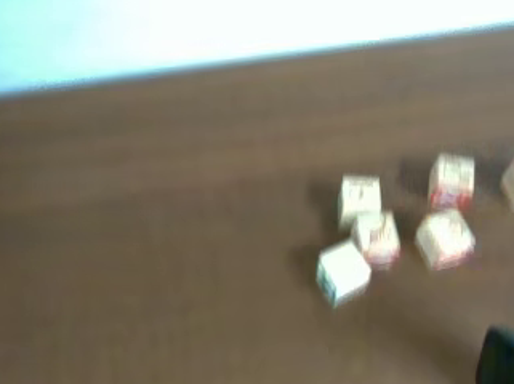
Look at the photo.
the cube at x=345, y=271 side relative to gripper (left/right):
right
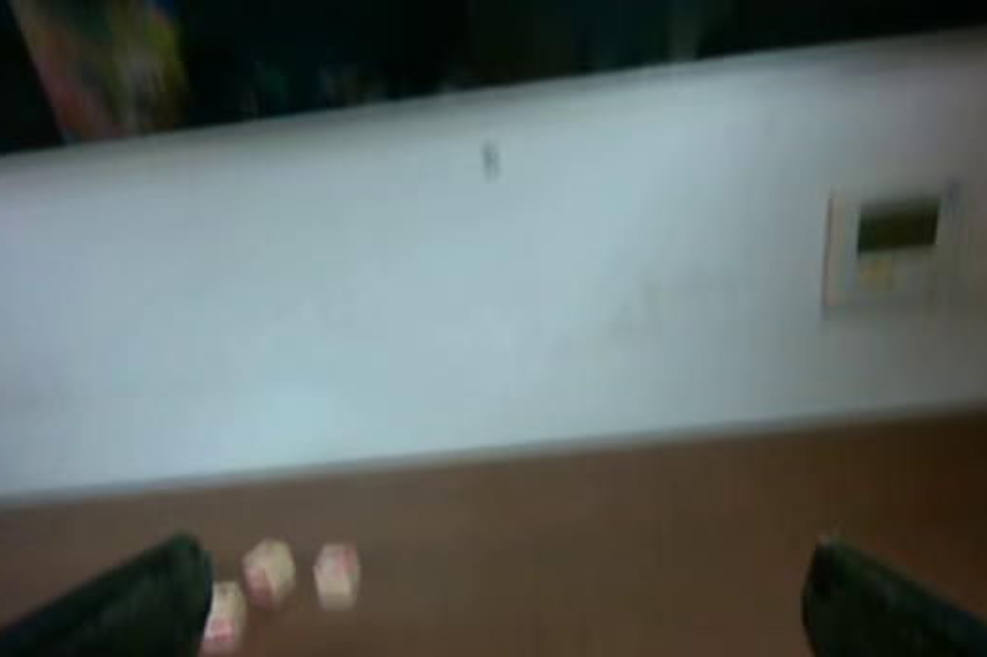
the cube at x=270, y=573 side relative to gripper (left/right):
left
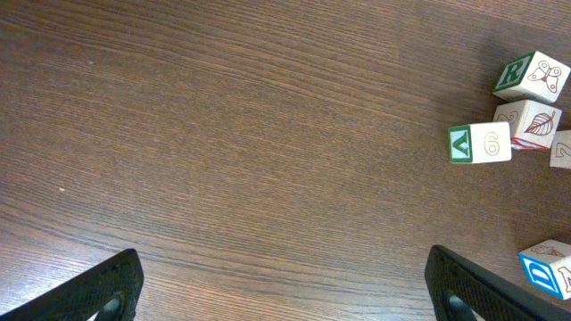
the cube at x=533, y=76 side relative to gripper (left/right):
right
